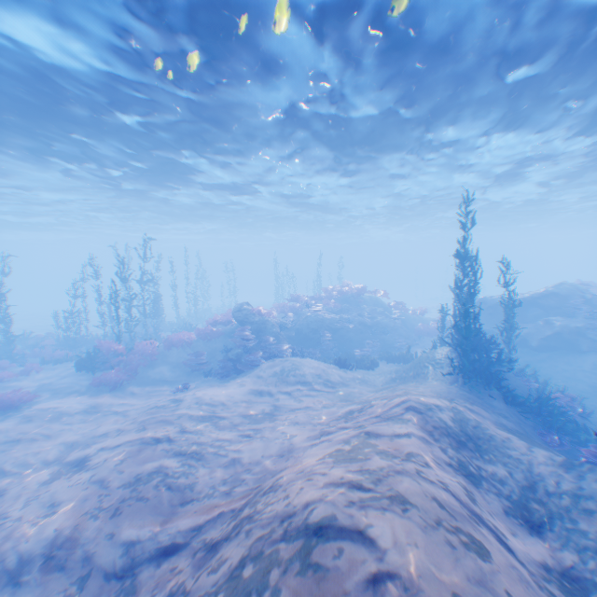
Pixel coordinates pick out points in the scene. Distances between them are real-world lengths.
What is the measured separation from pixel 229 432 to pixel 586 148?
24368 millimetres

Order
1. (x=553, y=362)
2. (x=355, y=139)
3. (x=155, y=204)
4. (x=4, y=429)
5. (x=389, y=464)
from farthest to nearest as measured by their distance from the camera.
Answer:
1. (x=155, y=204)
2. (x=553, y=362)
3. (x=355, y=139)
4. (x=4, y=429)
5. (x=389, y=464)

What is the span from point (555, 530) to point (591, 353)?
54.3 feet

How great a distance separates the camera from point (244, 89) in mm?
11281

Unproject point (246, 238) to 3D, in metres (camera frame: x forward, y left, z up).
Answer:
(62.19, 10.79, 12.53)

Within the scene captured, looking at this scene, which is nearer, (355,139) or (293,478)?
(293,478)

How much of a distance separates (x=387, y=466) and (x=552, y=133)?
1964cm

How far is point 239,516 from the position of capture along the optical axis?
448cm

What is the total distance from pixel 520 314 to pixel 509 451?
18.1 meters

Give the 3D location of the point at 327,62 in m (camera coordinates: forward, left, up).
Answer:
(9.93, -0.98, 7.84)

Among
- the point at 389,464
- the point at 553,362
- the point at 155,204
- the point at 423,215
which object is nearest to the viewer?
the point at 389,464

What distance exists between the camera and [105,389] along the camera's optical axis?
14844mm

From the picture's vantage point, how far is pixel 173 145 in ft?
53.0

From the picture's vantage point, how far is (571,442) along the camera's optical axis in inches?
403

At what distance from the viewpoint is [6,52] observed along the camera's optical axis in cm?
926

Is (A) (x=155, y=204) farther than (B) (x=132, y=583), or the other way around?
(A) (x=155, y=204)

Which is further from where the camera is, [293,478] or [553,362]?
[553,362]

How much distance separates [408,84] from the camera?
11.1 metres

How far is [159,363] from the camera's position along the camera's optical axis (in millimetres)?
16984

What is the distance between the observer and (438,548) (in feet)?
9.80

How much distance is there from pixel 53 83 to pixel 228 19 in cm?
742

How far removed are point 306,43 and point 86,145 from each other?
44.4 feet

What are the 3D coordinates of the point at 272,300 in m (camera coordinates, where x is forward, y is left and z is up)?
(58.88, 5.06, -0.46)
